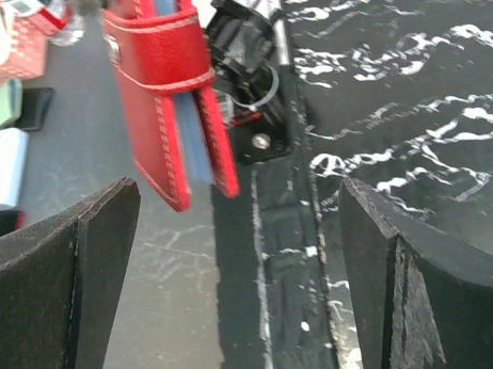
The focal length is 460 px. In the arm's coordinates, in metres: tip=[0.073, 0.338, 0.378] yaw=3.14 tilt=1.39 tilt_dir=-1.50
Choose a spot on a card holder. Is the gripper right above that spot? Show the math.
Card holder: pixel (154, 52)
Spot straight below the gripper: (235, 187)
Gap right in the image ~ -0.007 m
Gap up in the image ~ 0.025 m
Image right, in the arm's axes = (cos(yaw), sin(yaw)) = (cos(3.14), sin(3.14)) = (-1.000, 0.002)
Image up, in the arm's axes = (-sin(yaw), cos(yaw)) = (-0.002, -1.000)
Move = gap right * image right + gap up * image up = -0.007 * (-1.000, 0.002) + 0.025 * (-0.002, -1.000) = (0.007, -0.025) m
Target = tip + move = (0.073, 0.338) + (0.007, -0.025) = (0.080, 0.313) m
Length of the move = sqrt(0.007**2 + (-0.025)**2) = 0.026 m
Lined up (within 0.02 m)? 0.026 >= 0.02, so no
